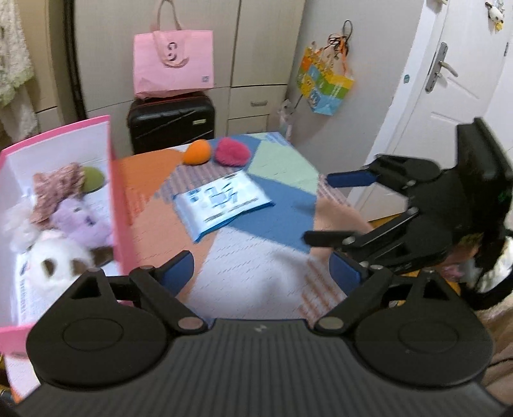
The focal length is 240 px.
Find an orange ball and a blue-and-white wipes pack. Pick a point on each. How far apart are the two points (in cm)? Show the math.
Orange ball: pixel (198, 152), depth ≈ 38.5 cm
Blue-and-white wipes pack: pixel (204, 209), depth ≈ 30.9 cm
Offset in the image plane ≈ 9.4 cm
Depth offset = 38.5 - 30.9 = 7.6 cm
Total distance = √(offset in the image plane² + depth offset²) = √(9.4² + 7.6²) = 12.1 cm
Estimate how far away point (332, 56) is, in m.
0.812
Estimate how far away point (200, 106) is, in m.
0.866
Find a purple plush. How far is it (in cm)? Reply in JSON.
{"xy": [73, 217], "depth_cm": 20.9}
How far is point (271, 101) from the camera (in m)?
1.259
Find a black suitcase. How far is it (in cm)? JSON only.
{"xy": [159, 123], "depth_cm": 81.1}
